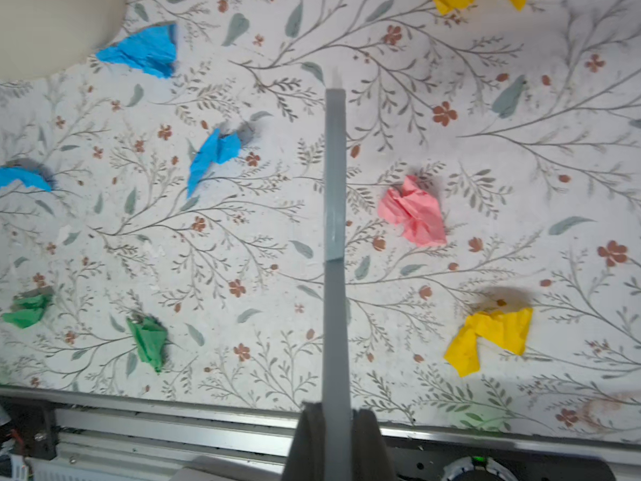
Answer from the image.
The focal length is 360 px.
Query: Give the true size of the pink scrap at [409, 208] along its longest axis. Report lengths in millimeters.
Result: 62
Query: What's the camera depth reading for the blue scrap at [147, 50], in millimeters?
Result: 364
Query: Is the pink scrap at [409, 208] more than 65 mm in width?
Result: no
